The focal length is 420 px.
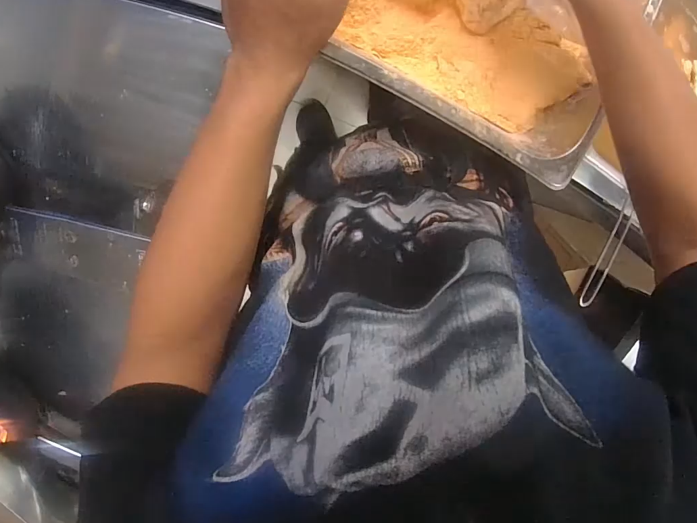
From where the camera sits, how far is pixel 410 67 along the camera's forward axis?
39.0cm

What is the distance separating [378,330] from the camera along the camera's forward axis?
15.2 centimetres

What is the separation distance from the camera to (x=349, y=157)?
1.208 ft

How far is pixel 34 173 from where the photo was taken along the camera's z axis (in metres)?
0.468

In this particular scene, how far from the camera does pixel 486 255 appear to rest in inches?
7.05

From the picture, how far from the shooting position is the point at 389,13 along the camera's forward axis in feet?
1.217

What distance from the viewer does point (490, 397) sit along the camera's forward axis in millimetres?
101

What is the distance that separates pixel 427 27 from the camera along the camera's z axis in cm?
37.3

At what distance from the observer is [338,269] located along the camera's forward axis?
0.216 metres

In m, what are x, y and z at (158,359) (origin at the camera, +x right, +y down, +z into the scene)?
(-0.133, 0.071, 0.267)
